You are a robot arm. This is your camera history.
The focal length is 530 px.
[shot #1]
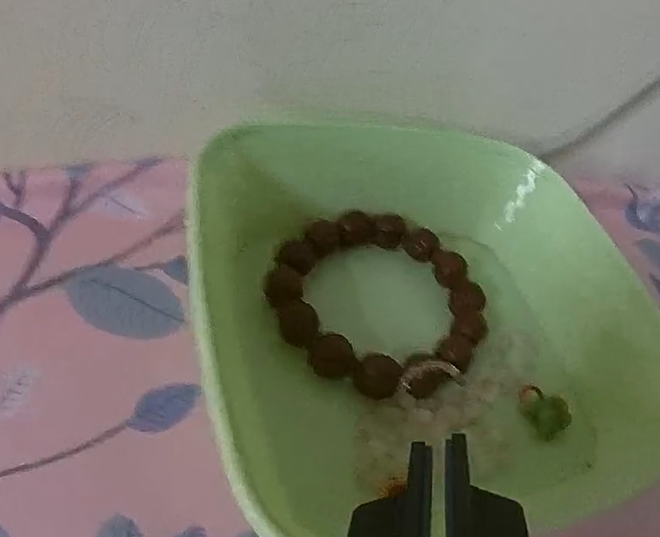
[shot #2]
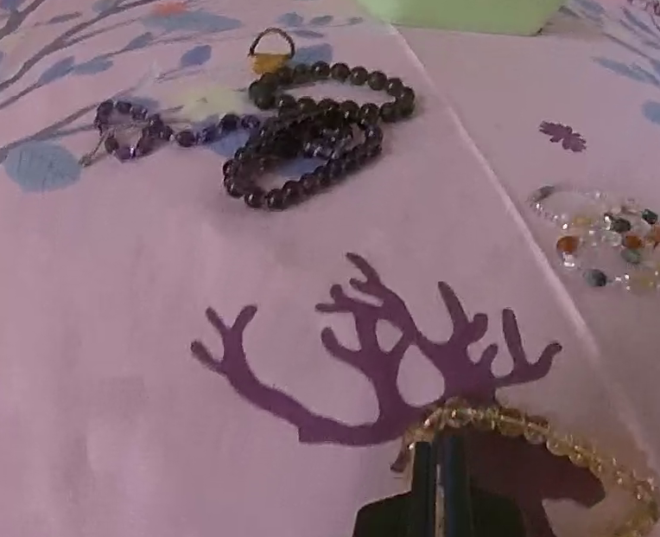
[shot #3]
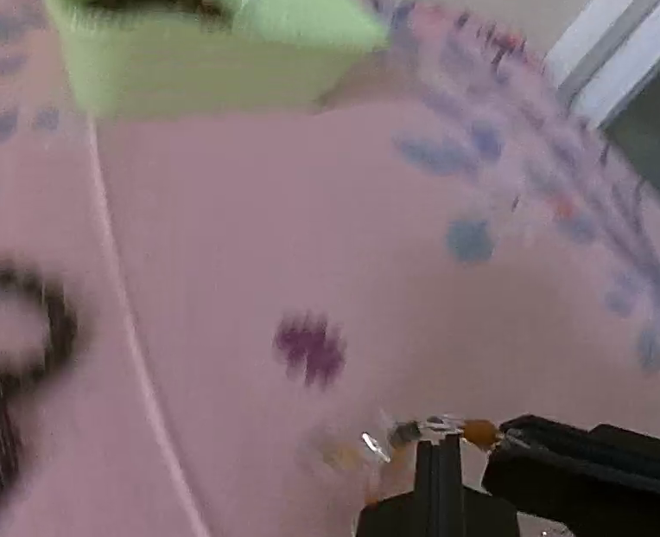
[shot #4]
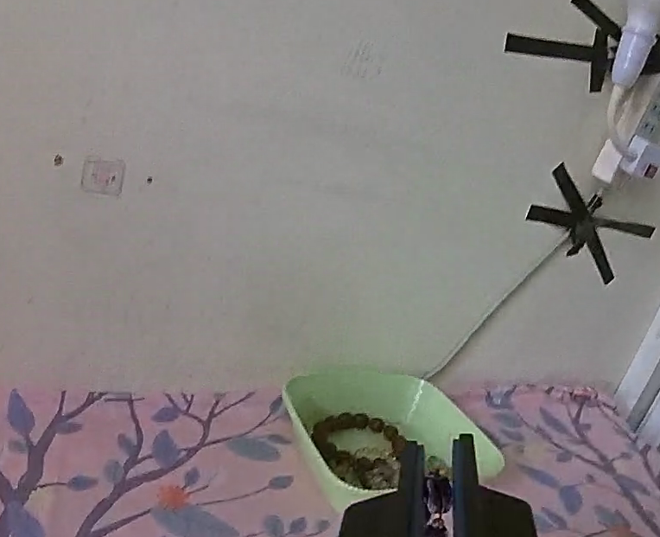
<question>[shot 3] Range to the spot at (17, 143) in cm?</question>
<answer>19.1 centimetres</answer>
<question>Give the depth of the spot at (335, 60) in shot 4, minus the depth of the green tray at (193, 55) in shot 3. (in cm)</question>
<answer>20.9 centimetres</answer>
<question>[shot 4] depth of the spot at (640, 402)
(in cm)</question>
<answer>71.4 centimetres</answer>
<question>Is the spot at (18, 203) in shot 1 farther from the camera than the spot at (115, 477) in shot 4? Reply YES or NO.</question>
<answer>NO</answer>
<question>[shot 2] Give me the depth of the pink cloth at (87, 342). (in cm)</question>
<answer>14.6 centimetres</answer>
